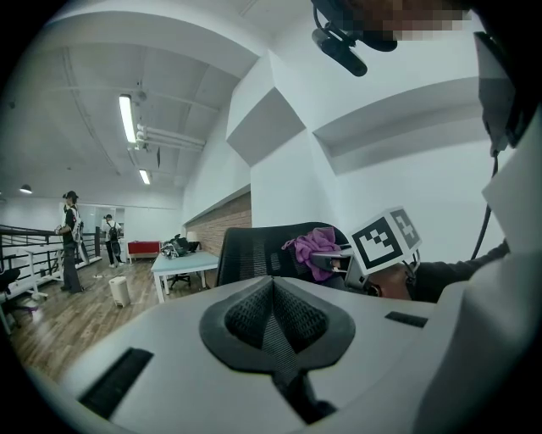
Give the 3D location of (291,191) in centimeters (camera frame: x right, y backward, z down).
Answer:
(8.1, -49.3, -9.6)

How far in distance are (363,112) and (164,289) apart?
3315 mm

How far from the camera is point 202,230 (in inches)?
87.72

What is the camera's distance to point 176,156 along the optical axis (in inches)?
104.82

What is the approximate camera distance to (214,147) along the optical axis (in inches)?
61.07

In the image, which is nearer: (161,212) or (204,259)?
(204,259)

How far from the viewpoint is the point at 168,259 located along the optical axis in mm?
1339

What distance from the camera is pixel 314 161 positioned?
1.380ft

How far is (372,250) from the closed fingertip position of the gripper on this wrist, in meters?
0.147

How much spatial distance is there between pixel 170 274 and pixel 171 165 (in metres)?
3.364

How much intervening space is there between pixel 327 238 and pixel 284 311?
22.7 cm

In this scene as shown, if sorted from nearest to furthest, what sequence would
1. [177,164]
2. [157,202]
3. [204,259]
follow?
[204,259] < [177,164] < [157,202]

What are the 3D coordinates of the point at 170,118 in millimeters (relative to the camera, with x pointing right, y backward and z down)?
(-1854, -1637, -1795)

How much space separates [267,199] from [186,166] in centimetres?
365.0

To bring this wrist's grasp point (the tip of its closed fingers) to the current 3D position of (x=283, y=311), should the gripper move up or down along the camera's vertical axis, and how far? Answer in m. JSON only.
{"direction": "down", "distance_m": 0.022}

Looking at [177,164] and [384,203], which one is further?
[177,164]

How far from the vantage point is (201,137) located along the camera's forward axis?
2.224 metres

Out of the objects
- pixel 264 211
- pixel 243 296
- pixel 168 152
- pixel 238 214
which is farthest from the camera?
pixel 168 152

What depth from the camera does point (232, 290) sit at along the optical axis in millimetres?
82

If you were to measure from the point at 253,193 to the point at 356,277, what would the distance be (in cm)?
61.4

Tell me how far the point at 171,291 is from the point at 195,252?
38.94 inches

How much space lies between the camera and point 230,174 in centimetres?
108.1

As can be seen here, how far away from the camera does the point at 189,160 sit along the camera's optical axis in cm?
283.8

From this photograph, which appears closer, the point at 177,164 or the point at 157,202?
the point at 177,164

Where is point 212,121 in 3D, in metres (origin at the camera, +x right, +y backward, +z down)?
(-1.049, -1.877, -1.693)

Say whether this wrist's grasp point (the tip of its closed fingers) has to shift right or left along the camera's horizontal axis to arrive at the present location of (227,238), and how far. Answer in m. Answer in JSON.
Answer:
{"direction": "left", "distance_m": 0.085}

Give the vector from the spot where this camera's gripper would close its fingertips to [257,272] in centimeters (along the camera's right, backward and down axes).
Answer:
(-3.4, -11.0, 5.1)
